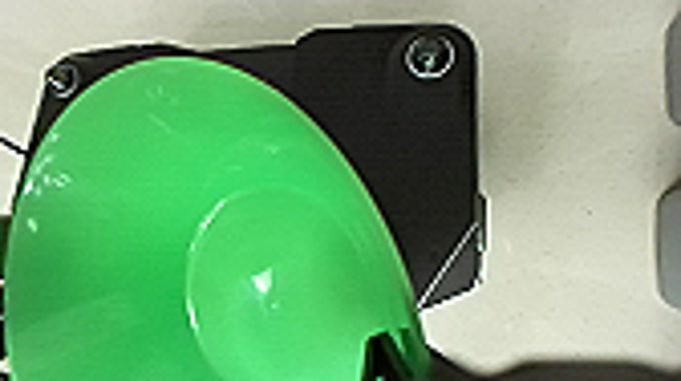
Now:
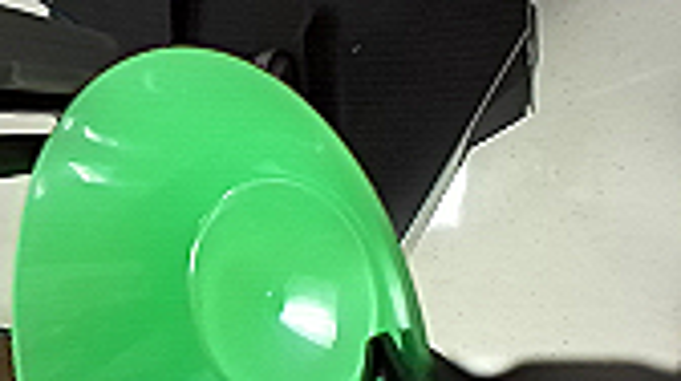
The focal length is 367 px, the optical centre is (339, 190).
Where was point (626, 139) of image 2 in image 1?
[578, 309]
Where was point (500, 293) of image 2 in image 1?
out of view
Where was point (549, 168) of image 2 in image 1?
[506, 326]
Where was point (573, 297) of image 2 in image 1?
out of view
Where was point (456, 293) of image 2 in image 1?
out of view
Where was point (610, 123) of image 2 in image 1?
[563, 291]
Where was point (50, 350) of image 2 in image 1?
out of view
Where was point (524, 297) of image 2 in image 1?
out of view
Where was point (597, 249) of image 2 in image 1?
out of view
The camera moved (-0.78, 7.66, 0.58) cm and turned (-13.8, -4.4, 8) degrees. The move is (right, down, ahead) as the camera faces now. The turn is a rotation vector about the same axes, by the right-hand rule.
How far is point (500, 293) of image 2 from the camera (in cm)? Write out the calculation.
Match in image 1: out of view, so can't triangulate
Depth ≈ 71.5 cm
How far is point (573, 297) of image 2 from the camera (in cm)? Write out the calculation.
Match in image 1: out of view, so can't triangulate
Depth ≈ 67.6 cm
